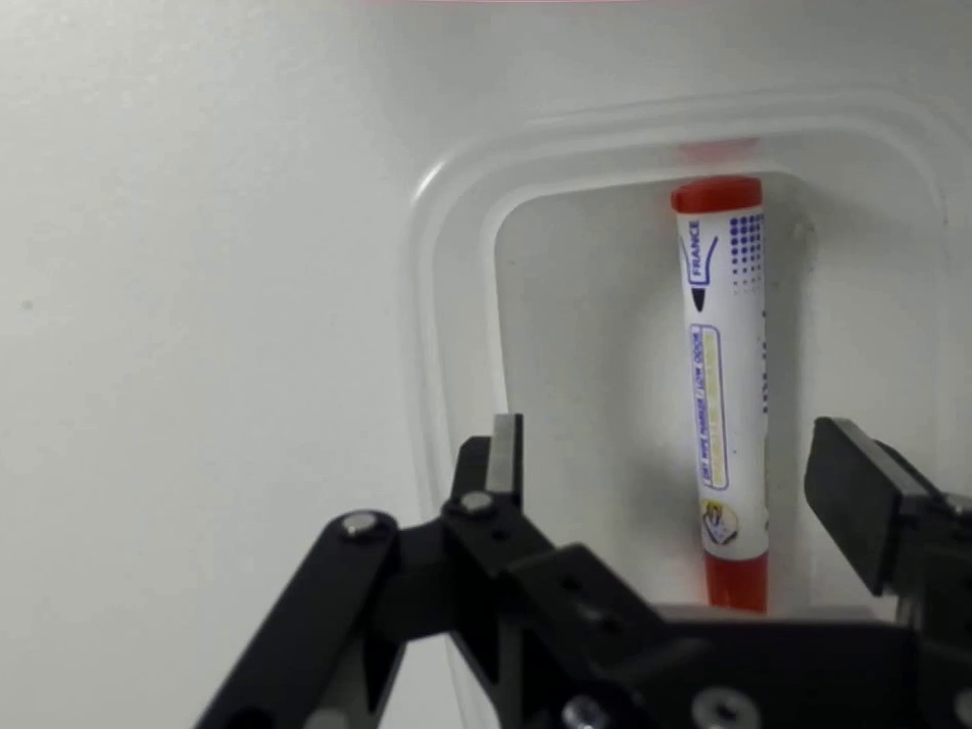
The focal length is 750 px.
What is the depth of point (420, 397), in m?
0.202
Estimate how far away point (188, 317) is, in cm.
19.7
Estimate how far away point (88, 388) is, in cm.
20.2
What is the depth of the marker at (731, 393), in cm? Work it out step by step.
Physical span: about 1.8 cm
Edge pixels: (692, 397), (766, 391)
Span in pixels = sqrt((766 - 692)^2 + (397 - 391)^2) = 74 px
Distance = focal length * physical span / span in pixels = 750 * 1.8 / 74 = 18.2 cm
